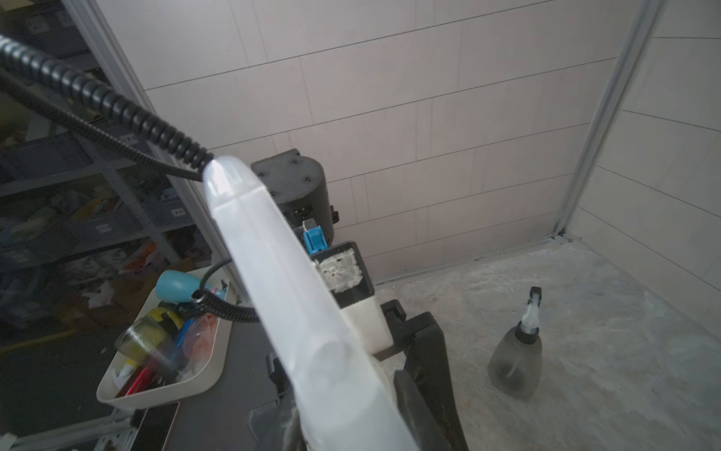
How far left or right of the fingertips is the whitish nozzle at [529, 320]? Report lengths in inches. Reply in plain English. The lateral move that lines the hand up with the whitish nozzle at [529, 320] is 11.7 in right.
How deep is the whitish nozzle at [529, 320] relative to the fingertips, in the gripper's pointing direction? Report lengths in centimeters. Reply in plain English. Looking down the gripper's axis, the fingertips are behind the whitish nozzle at [529, 320] by 26.0 cm.
